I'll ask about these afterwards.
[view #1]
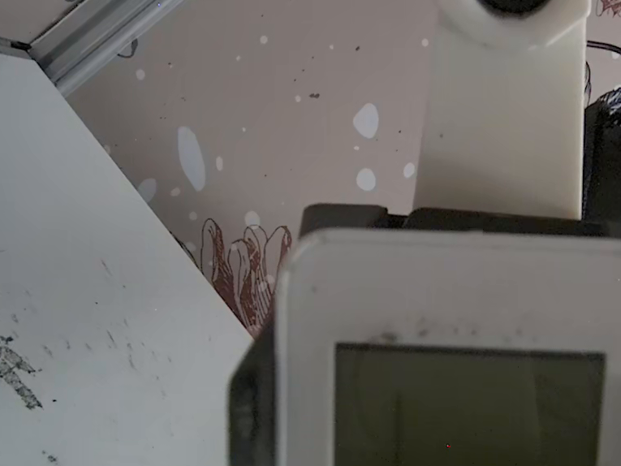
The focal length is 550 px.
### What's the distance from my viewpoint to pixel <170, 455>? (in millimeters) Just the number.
414

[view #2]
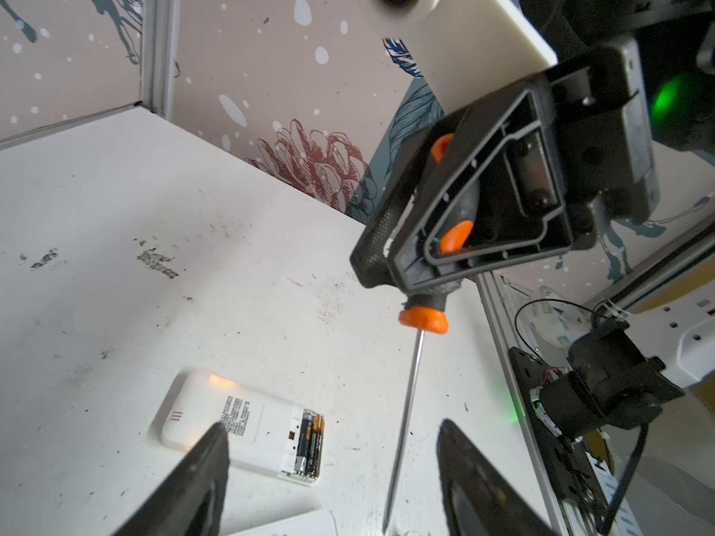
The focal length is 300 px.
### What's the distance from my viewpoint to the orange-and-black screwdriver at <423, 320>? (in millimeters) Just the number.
117

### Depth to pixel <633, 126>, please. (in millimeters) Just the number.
112

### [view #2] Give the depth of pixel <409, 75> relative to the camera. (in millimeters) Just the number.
498

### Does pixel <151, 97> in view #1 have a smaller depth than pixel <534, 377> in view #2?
no

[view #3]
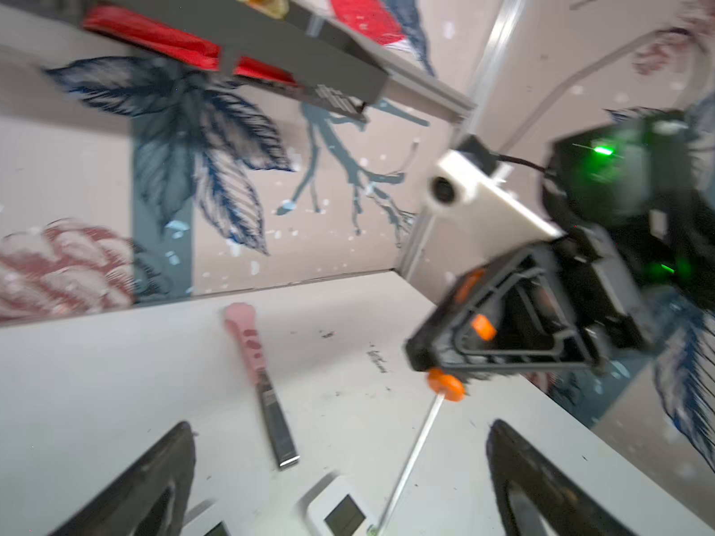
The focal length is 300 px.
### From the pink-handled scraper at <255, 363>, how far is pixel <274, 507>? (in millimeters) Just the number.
149

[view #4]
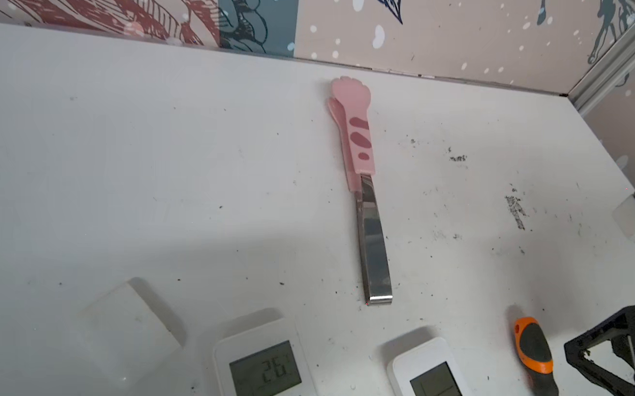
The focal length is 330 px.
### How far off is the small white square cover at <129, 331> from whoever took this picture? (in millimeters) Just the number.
211

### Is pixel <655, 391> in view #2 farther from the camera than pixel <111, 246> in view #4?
yes

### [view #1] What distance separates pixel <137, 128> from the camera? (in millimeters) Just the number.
708

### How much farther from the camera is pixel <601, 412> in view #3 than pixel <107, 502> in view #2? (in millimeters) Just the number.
424

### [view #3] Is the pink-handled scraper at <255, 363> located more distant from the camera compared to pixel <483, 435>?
no

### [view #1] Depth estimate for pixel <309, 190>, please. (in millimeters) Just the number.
681

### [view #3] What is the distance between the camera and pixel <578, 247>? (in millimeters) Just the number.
170

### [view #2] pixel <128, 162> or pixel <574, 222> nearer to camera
pixel <574, 222>

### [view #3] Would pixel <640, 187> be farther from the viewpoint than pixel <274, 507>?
no

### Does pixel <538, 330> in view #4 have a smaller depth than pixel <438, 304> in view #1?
no

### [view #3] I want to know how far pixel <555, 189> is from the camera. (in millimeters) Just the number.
236

